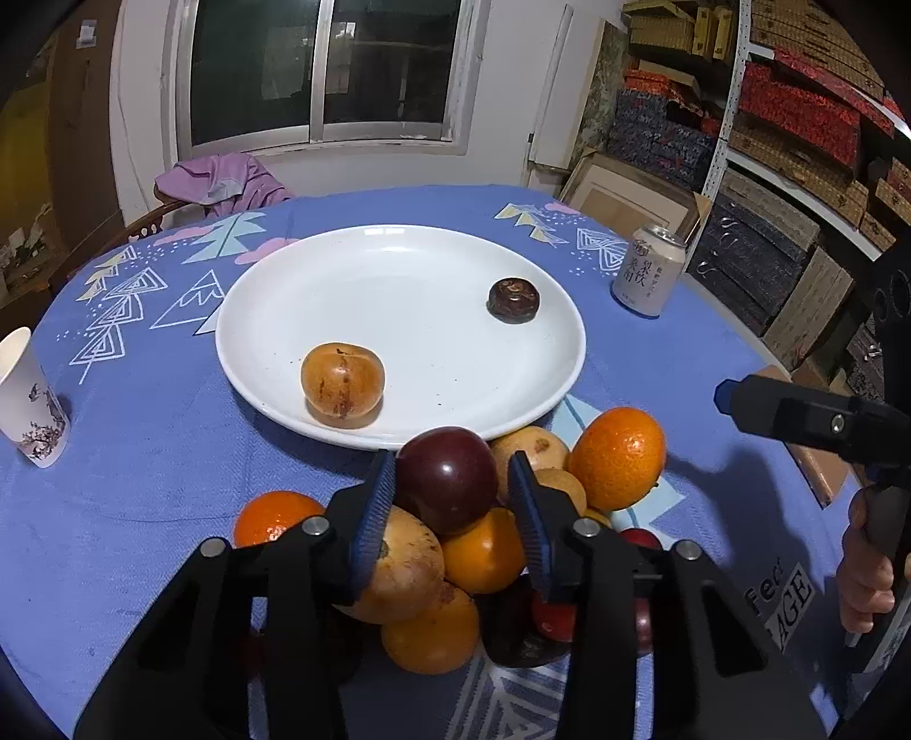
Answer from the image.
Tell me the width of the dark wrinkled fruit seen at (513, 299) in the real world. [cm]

about 4.1 centimetres

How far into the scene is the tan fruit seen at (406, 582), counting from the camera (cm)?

about 9.8 centimetres

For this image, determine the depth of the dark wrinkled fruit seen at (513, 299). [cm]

about 26.1 centimetres

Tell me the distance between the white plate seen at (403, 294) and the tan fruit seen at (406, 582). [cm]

about 23.0 centimetres

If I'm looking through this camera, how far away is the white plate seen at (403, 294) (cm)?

about 28.4 centimetres

